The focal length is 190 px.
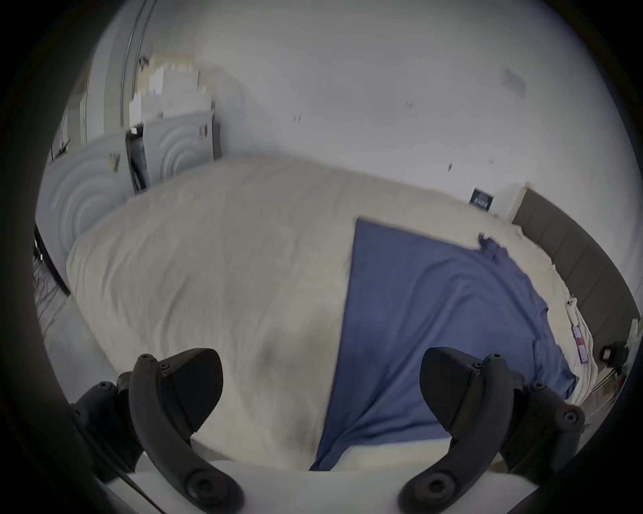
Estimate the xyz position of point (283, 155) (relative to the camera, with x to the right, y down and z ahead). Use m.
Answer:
(-0.259, -0.677, 1.128)

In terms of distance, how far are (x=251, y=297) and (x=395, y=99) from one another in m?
1.177

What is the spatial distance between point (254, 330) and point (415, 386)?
23.5cm

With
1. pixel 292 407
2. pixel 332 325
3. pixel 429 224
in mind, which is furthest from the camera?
pixel 429 224

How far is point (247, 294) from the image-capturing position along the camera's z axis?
0.284 meters

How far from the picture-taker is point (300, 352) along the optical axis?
228mm

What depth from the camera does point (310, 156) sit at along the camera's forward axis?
43.18 inches

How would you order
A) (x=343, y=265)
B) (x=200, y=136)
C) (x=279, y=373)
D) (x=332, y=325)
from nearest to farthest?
(x=279, y=373), (x=332, y=325), (x=343, y=265), (x=200, y=136)

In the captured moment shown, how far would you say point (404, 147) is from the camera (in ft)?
3.023

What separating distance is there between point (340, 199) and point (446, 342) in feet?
1.640

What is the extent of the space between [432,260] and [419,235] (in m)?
0.109

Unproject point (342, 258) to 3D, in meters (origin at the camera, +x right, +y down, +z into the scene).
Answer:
(0.041, 0.001, 0.378)

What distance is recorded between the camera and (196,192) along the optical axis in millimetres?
555

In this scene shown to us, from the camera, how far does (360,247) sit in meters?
0.407

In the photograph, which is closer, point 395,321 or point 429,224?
point 395,321

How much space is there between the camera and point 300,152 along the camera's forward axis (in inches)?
43.13

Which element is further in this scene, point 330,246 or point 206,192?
point 206,192

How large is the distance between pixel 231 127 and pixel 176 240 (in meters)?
1.189

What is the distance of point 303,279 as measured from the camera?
1.064 feet

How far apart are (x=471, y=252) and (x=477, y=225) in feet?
1.155

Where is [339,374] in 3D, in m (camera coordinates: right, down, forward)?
(0.022, 0.147, 0.210)

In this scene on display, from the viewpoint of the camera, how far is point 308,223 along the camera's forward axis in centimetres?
45.9

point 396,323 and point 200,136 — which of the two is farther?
point 200,136
